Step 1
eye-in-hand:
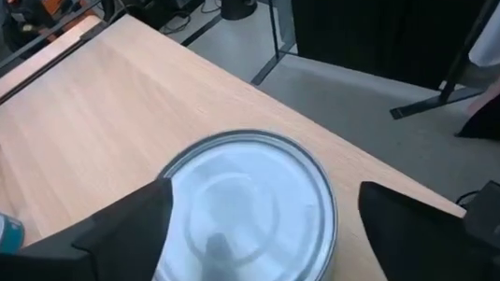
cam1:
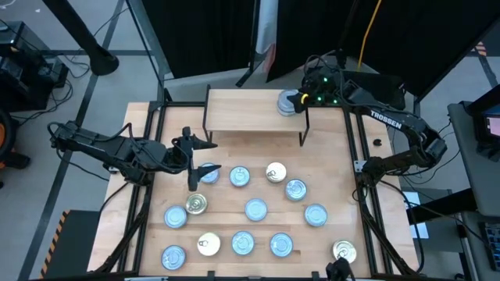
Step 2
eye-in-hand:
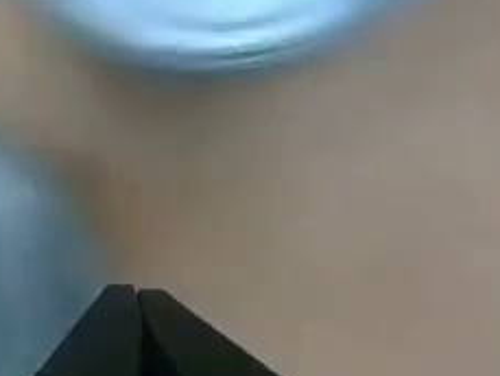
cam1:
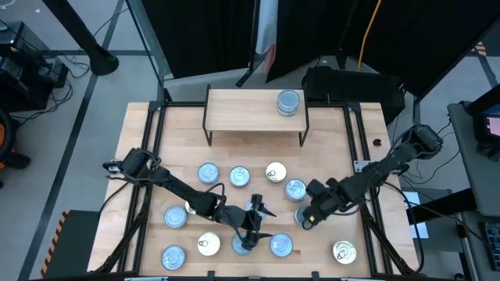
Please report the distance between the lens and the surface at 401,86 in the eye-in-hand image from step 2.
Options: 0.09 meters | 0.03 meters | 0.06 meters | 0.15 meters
0.15 meters
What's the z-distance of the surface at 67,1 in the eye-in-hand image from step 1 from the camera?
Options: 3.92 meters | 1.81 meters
1.81 meters
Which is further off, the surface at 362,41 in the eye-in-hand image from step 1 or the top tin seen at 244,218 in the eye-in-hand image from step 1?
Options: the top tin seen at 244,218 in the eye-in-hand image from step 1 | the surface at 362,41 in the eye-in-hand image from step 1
the surface at 362,41 in the eye-in-hand image from step 1
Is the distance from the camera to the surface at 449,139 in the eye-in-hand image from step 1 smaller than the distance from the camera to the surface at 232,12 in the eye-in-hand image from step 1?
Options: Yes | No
Yes
